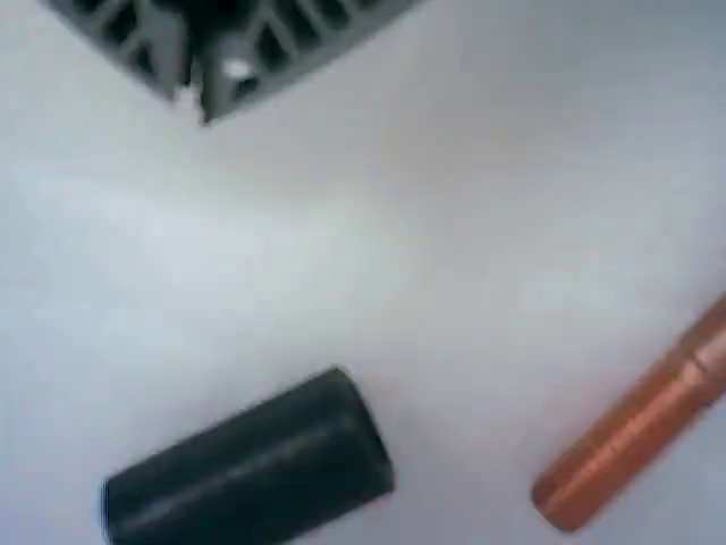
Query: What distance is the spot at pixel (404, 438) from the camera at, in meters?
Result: 0.158
